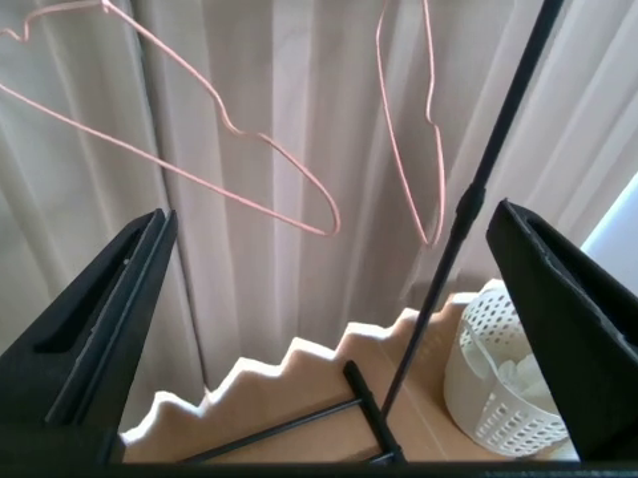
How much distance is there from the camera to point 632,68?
1035mm

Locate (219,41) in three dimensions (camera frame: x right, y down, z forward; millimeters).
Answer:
(-146, -290, 628)

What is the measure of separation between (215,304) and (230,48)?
588 mm

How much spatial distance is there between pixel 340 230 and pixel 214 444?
0.677 metres

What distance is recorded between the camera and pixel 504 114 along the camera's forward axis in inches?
22.36

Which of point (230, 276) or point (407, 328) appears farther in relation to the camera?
point (407, 328)

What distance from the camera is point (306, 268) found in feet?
3.671

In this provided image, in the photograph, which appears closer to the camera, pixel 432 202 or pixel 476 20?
pixel 476 20

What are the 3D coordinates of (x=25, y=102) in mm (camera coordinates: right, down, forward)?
(-398, -185, 566)

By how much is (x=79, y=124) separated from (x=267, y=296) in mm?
588

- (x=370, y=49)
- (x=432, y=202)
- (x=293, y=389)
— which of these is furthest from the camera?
(x=293, y=389)

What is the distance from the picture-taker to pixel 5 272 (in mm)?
739

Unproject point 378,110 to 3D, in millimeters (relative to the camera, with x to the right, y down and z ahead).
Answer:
(109, -241, 816)

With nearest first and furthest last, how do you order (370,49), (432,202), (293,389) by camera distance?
(370,49) < (432,202) < (293,389)

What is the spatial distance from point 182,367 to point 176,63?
0.766 metres

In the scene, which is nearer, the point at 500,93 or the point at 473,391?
the point at 500,93

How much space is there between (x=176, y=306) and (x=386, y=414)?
63.4 cm

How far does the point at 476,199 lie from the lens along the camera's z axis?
65.7 centimetres

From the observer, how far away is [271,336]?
118.4 centimetres

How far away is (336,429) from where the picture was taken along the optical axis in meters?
1.217

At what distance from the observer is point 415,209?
3.544ft

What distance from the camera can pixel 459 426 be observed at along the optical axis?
49.33 inches

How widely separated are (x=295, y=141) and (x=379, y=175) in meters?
0.220
